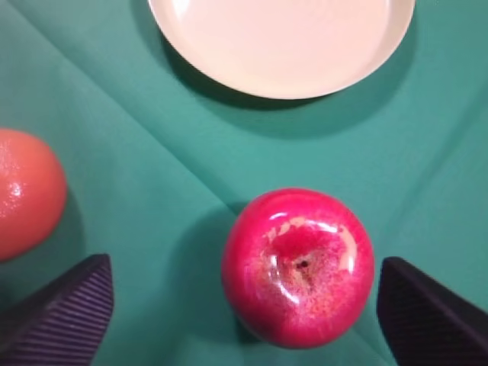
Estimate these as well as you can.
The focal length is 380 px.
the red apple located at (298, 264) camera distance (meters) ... 0.171
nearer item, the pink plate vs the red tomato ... red tomato
